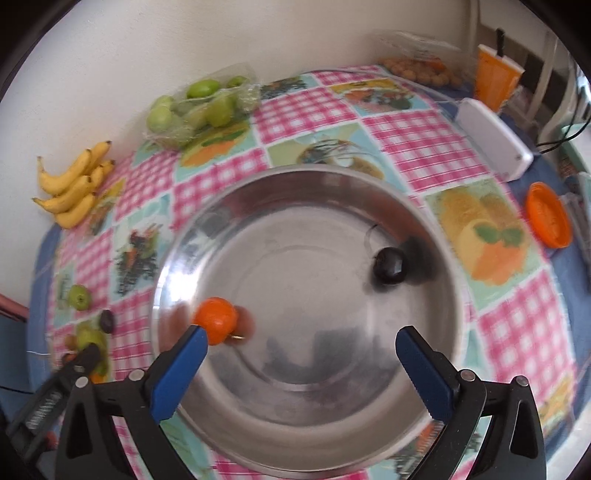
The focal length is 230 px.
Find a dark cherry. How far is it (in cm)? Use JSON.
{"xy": [390, 265], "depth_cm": 14.9}
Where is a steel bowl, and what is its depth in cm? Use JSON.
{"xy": [314, 396], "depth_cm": 14.5}
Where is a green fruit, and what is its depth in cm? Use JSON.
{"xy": [202, 89], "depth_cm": 24.3}
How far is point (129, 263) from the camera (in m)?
0.22
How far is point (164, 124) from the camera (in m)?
0.24
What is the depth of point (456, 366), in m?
0.10
